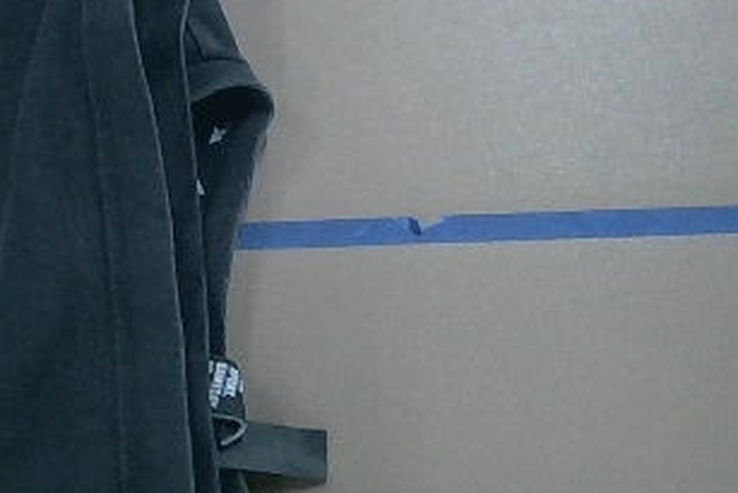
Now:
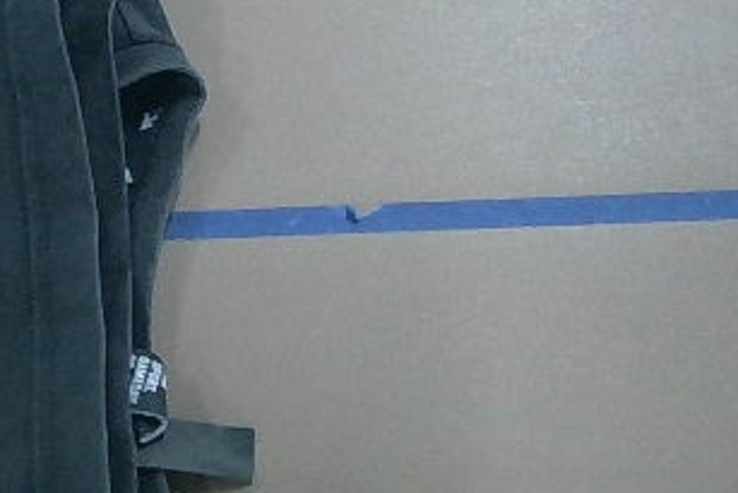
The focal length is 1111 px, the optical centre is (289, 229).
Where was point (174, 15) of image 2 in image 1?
[239, 31]
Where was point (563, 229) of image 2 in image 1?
[619, 240]
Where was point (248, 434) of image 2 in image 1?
[322, 435]
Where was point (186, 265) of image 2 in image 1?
[257, 274]
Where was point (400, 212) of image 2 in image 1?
[462, 224]
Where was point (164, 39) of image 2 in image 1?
[233, 55]
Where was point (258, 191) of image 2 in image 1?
[325, 202]
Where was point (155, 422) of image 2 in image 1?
[234, 425]
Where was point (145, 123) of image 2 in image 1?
[215, 137]
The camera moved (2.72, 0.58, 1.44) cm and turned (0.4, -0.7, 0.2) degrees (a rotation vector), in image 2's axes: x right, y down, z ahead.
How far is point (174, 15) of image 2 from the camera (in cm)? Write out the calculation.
In image 1: (239, 31)
Lens distortion: small
Corrected for the turn = (239, 31) rotated by (-0.4, 0.7, -0.2) degrees = (252, 39)
Shift in x = 252 - 174 = 78 px
Pixels from centre = 252 - 289 = -37 px
Depth = (focal length * move right - pixels from centre * move ahead) / shift = (1111 * 2.72 - (-37) * 1.44) / 78 = (3021.92 - (-53.28)) / 78 = 3075.2 / 78 = 39.4 cm
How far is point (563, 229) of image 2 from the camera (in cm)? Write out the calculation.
In image 1: (619, 240)
Lens distortion: small
Corrected for the turn = (619, 240) rotated by (-0.4, 0.7, -0.2) degrees = (634, 247)
Shift in x = 634 - 563 = 71 px
Pixels from centre = 634 - 289 = 345 px
Depth = (focal length * move right - pixels from centre * move ahead) / shift = (1111 * 2.72 - 345 * 1.44) / 71 = (3021.92 - 496.8) / 71 = 2525.12 / 71 = 35.6 cm
